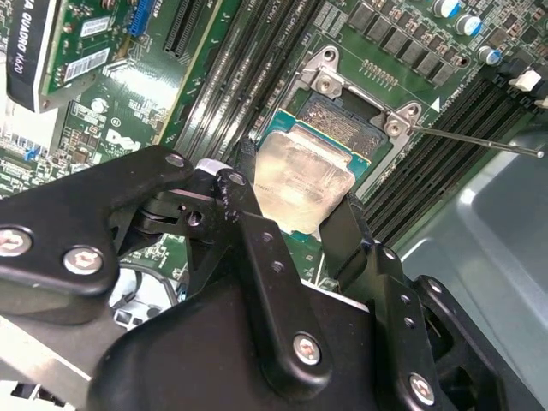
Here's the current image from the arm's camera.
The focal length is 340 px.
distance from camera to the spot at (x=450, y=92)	179 mm
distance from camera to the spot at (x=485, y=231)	191 mm
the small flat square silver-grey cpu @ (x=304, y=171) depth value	141 mm
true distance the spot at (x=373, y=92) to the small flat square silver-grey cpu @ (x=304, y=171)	72 mm
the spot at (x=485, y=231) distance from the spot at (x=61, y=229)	205 mm
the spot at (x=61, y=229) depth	63 mm
